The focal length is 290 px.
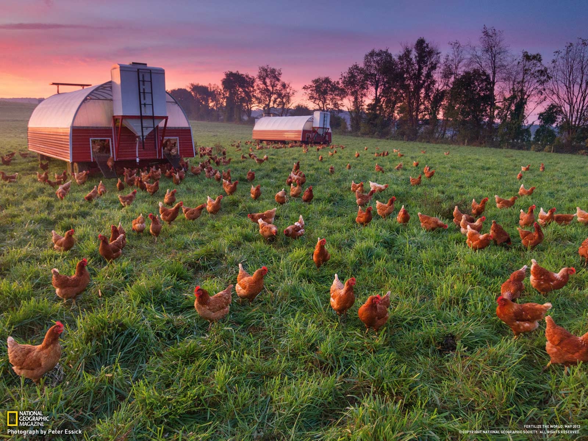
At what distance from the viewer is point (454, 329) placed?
10.3ft

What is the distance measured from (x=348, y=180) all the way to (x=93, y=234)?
24.9 ft

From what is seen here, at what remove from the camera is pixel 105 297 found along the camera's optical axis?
371 centimetres

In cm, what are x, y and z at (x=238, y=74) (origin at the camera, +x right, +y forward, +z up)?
(-1326, 6962, 3488)

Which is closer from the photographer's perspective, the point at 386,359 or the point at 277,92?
the point at 386,359

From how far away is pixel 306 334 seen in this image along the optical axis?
3.10 m

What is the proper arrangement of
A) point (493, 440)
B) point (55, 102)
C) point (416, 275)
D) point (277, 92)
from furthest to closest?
point (277, 92)
point (55, 102)
point (416, 275)
point (493, 440)

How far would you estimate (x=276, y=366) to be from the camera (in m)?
2.77

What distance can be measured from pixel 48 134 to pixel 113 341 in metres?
14.2

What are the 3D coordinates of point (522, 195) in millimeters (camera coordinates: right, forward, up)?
(6550, 8398, 723)

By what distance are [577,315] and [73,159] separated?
13.9 m

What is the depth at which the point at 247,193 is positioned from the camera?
29.0ft

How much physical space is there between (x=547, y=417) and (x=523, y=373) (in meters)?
0.40

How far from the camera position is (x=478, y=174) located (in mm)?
11859

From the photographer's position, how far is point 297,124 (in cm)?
2795

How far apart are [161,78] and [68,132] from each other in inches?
152

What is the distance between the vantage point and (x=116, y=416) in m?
2.28

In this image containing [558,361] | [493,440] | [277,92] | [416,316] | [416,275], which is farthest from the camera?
[277,92]

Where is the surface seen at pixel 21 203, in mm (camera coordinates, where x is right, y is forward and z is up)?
(-7062, 7566, 442)

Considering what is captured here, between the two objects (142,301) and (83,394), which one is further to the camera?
(142,301)

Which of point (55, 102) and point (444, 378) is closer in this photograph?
point (444, 378)

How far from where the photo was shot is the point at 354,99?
4991 centimetres

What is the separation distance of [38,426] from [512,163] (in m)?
19.8
